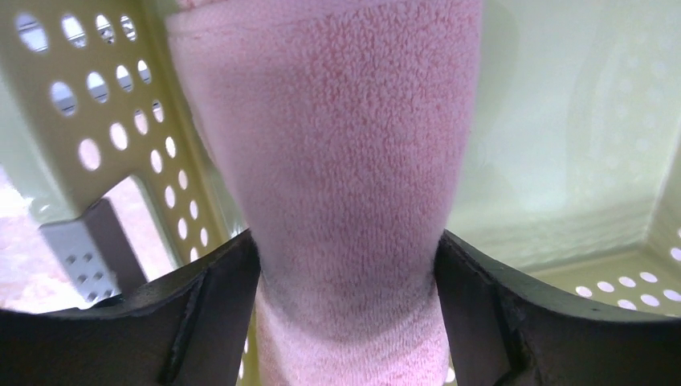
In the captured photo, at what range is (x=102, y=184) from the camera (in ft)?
0.317

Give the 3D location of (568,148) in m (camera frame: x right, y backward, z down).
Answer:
(0.123, -0.191, -0.025)

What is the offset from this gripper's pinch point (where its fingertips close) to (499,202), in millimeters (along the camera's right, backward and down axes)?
(88, -51, -14)

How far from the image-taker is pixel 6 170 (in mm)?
79

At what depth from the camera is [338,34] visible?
81 millimetres

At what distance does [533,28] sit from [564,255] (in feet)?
0.483

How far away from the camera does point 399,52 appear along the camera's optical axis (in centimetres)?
8.6

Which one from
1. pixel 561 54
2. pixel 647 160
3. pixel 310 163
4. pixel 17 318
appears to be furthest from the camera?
pixel 647 160

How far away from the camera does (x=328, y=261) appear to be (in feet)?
0.361

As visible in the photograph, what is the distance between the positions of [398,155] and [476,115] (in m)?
0.096

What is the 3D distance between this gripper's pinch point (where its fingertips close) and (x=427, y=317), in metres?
0.045

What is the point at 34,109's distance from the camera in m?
0.078

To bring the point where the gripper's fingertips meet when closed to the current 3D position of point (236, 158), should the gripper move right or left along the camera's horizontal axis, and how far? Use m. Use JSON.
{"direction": "left", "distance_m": 0.032}

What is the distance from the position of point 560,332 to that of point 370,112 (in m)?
0.063

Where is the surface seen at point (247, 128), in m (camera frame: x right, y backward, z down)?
(-0.027, -0.094, -0.017)

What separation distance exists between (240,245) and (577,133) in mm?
183

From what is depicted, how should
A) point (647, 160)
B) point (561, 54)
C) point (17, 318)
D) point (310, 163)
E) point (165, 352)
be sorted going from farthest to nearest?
point (647, 160)
point (561, 54)
point (310, 163)
point (165, 352)
point (17, 318)

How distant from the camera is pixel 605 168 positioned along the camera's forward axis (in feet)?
0.658

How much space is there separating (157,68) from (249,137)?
0.072 metres

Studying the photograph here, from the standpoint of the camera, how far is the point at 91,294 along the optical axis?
0.096 m

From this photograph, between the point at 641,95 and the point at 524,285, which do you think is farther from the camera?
the point at 641,95

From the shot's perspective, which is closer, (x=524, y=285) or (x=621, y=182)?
(x=524, y=285)

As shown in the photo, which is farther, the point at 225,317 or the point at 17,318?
the point at 225,317

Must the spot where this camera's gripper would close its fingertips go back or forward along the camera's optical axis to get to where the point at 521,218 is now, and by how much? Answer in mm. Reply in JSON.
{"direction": "forward", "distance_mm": 58}

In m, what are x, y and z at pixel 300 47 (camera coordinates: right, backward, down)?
(-0.011, -0.082, -0.034)

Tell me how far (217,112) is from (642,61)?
20.7cm

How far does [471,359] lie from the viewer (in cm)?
10.4
